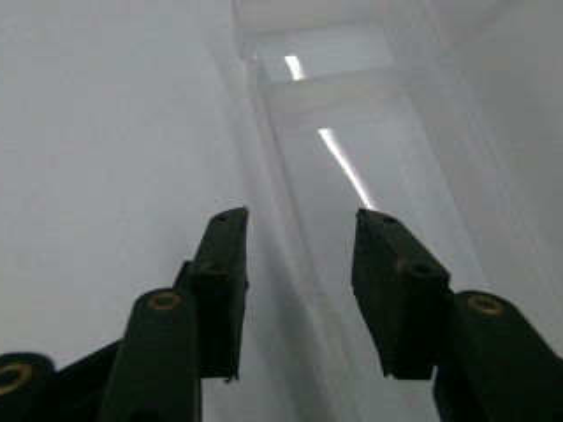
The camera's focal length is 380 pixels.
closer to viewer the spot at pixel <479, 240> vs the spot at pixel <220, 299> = spot at pixel <220, 299>
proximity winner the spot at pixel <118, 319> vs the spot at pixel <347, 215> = spot at pixel <118, 319>
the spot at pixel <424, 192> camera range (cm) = 15.2
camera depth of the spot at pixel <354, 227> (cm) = 14.4
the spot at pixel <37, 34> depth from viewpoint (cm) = 15.5
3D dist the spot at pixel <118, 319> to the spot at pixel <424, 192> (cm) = 12.2
